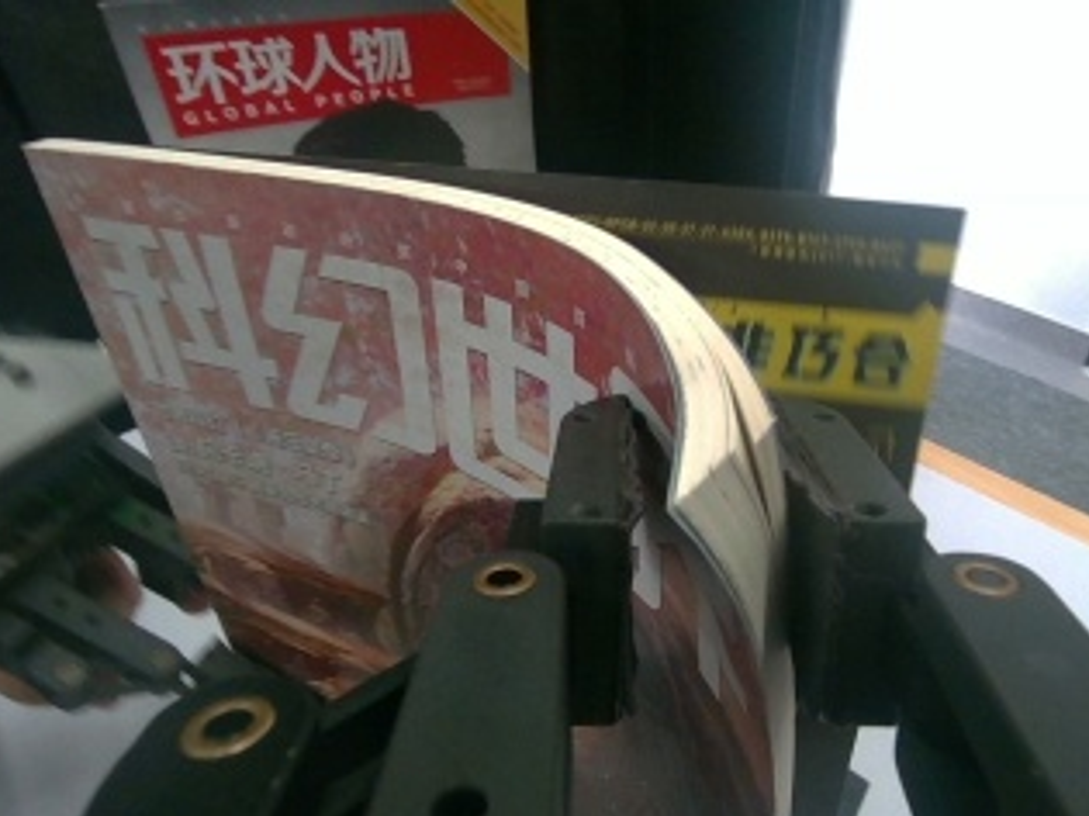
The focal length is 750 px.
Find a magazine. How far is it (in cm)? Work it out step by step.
Location: (361, 77)
Edges: (129, 84), (527, 84)
Size in the image = 527 − 129 = 398 px
Real size ≈ 20.8 cm
Distance from the camera = focal length × real size / size in the image = 750 × 20.8 / 398 = 39.2 cm
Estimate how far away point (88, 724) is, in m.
0.357
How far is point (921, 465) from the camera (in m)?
0.494
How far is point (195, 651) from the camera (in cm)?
38.7
